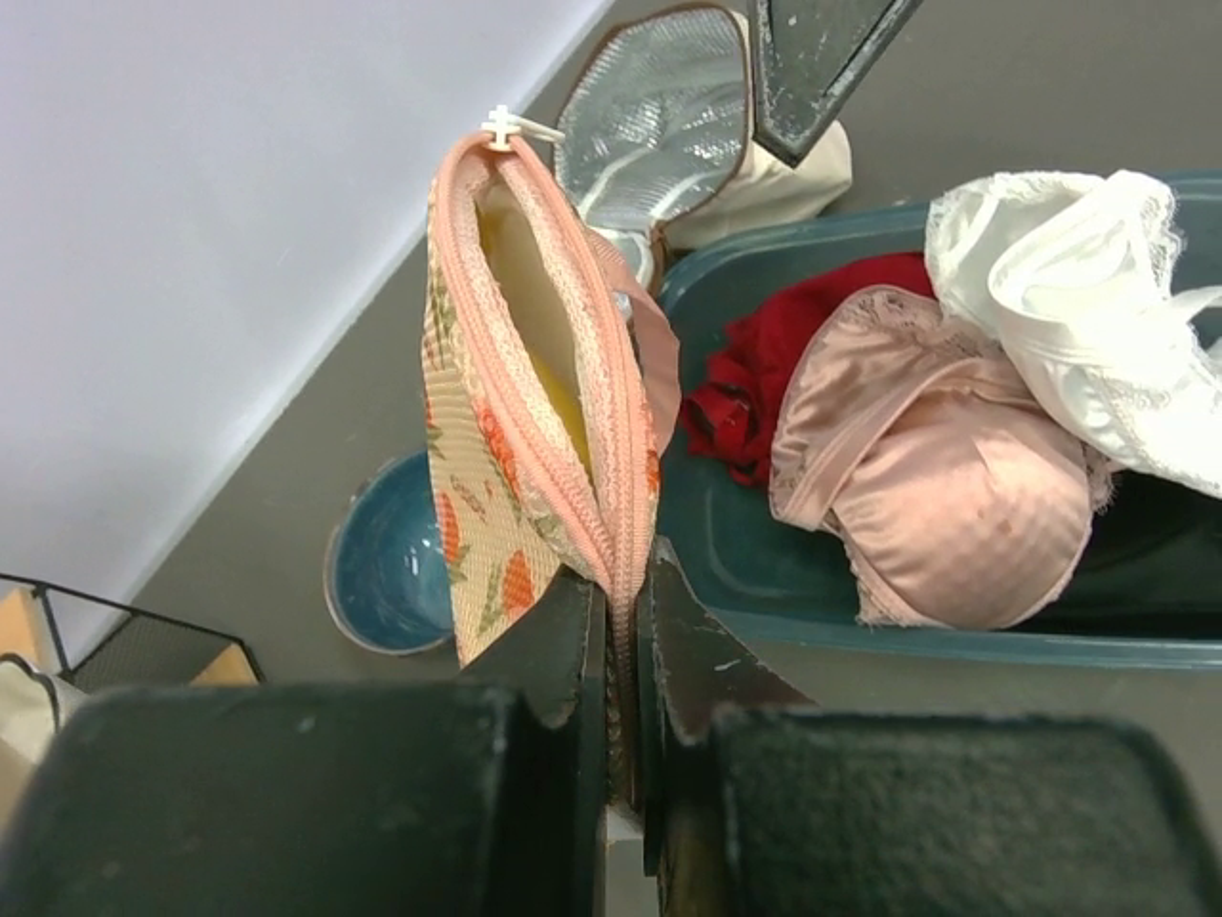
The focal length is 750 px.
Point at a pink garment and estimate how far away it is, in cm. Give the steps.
Location: (913, 447)
Edge pixels: (807, 349), (1041, 606)
Size in pixels = sqrt((1041 - 807)^2 + (606 - 349)^2) = 348 px
Real size: about 16.1 cm
Distance = focal length * real size / size in pixels = 750 * 16.1 / 348 = 34.7 cm
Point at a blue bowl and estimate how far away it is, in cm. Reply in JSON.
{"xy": [384, 574], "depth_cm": 50.2}
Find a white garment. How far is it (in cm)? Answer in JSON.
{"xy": [1054, 258], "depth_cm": 34.2}
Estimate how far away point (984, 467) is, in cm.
31.1
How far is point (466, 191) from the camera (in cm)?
13.7
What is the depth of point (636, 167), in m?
0.55
